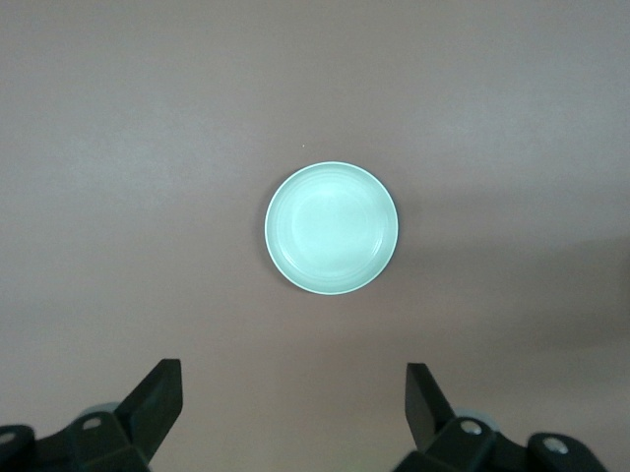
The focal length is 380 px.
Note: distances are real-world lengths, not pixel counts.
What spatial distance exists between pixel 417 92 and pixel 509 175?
0.17 metres

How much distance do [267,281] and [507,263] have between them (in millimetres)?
343

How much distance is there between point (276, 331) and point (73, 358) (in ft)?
1.00

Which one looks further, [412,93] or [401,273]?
[401,273]

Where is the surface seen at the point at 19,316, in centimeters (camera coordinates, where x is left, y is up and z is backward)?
(43.5, -10.9, -55.4)

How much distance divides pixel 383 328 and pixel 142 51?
503 millimetres

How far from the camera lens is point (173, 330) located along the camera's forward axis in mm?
556

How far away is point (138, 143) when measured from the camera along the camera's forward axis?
20.31 inches

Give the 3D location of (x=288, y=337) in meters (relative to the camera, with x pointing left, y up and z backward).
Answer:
(0.042, -0.141, -0.559)

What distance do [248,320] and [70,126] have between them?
1.182 ft

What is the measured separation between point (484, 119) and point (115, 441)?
54.3cm

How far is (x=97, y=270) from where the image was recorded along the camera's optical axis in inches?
21.38

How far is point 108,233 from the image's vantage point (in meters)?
0.54

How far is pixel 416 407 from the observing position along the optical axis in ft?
0.41

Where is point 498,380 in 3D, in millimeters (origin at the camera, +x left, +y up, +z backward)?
(-270, -207, -566)

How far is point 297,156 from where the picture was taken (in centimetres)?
52.2

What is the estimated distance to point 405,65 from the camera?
50.2cm

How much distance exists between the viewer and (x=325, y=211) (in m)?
0.53

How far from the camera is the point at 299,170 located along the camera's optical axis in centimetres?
51.4

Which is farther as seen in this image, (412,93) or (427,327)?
(427,327)
